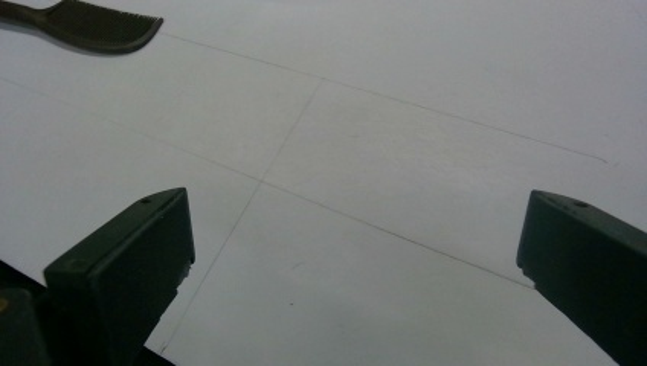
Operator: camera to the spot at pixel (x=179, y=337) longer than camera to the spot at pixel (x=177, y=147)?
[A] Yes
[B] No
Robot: [B]
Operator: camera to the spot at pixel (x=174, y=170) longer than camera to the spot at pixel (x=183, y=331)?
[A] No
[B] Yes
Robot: [B]
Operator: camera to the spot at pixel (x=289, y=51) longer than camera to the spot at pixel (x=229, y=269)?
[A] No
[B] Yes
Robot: [B]
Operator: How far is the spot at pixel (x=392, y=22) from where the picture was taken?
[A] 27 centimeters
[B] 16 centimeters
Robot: [A]
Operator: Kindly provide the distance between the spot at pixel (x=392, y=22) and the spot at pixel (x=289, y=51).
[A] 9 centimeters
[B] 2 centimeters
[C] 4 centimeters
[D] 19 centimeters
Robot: [A]
